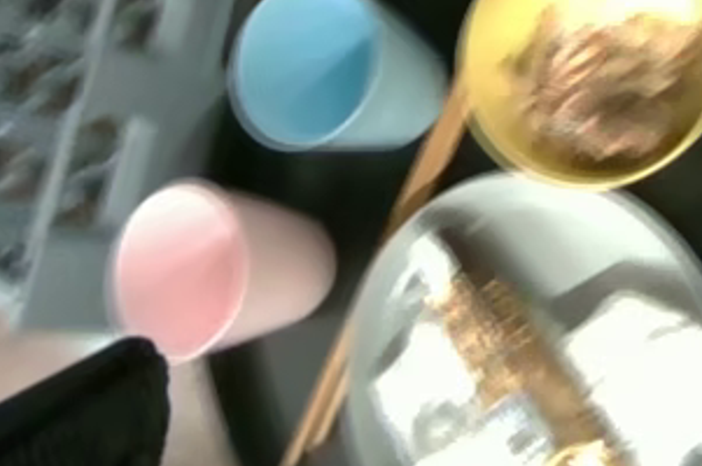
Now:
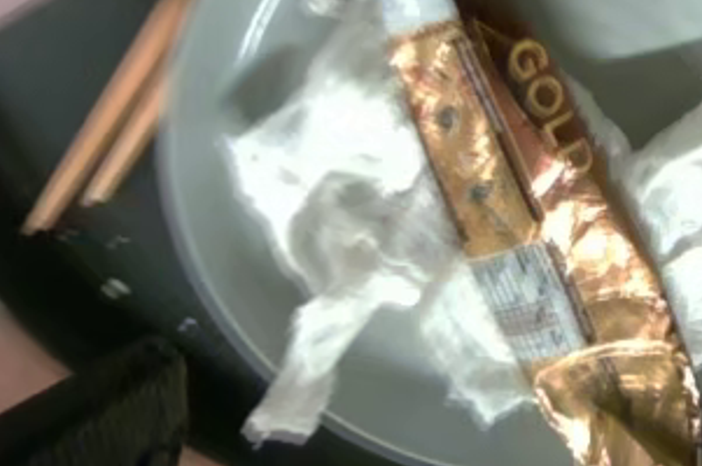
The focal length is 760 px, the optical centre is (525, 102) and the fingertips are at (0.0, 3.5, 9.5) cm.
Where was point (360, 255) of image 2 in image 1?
[444, 439]
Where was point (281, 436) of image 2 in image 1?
out of view
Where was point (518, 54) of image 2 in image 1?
[490, 287]
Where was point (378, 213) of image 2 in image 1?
[455, 416]
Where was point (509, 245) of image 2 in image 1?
[506, 392]
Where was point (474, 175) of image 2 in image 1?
[476, 351]
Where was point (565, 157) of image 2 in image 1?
[519, 335]
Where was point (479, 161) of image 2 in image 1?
[481, 349]
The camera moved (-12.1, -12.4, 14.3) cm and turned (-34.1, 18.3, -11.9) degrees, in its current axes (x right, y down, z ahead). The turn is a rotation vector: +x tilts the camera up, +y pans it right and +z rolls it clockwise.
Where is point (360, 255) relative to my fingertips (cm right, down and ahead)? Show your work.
In image 1: (444, 439)
Lens distortion: small
Corrected for the turn = (444, 439) rotated by (34.1, -18.3, 11.9) degrees = (167, -78)
Parallax in y = -78 - 255 = -333 px
Pixels from centre = -78 - 102 = -180 px
Depth = (focal length * move down - pixels from centre * move ahead) / parallax = (760 * (-12.4) - (-180) * 14.3) / (-333) = (-9424 - (-2574)) / (-333) = -6850 / (-333) = 20.6 cm
Right of the camera = (x - centre x) * depth / focal length = (360 - 525) * 20.6 / 760 = -4.5 cm
Down from the camera = (y - centre y) * depth / focal length = (255 - 102) * 20.6 / 760 = 4.1 cm
From the fingertips = (right, down, depth) - fingertips = (-4.5, 4.1, 20.6) - (0.0, 3.5, 9.5) = (-4.5, 0.6, 11.1) cm
Between the fingers? no
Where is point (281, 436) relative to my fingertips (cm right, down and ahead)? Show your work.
In image 1: out of view, so can't triangulate
Depth ~ 23.2 cm
Right of the camera = (x - centre x) * depth / focal length = (281 - 525) * 23.2 / 760 = -7.4 cm
Down from the camera = (y - centre y) * depth / focal length = (436 - 102) * 23.2 / 760 = 10.2 cm
From the fingertips = (right, down, depth) - fingertips = (-7.4, 10.2, 23.2) - (0.0, 3.5, 9.5) = (-7.4, 6.7, 13.7) cm
Between the fingers? no
